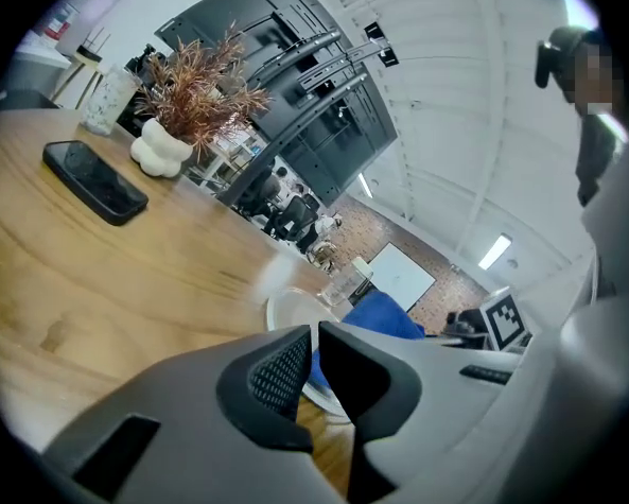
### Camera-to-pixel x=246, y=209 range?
2.24 meters.

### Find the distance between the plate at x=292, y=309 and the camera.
0.27 meters.

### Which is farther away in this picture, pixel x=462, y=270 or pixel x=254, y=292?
Pixel x=462, y=270.

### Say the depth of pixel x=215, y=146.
1.52 meters.

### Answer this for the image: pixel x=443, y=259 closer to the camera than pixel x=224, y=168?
Nope.

